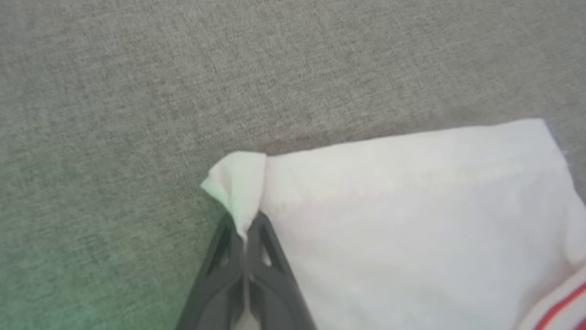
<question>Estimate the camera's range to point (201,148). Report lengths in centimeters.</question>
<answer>10.8 cm</answer>
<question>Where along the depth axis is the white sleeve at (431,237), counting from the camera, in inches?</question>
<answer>4.6 in</answer>
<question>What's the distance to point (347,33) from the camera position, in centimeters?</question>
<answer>13.9 cm</answer>
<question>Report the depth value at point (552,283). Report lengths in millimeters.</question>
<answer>129 mm</answer>
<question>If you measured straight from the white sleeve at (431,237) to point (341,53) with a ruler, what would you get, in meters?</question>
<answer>0.075 m</answer>
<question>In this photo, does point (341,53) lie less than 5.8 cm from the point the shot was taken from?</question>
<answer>no</answer>
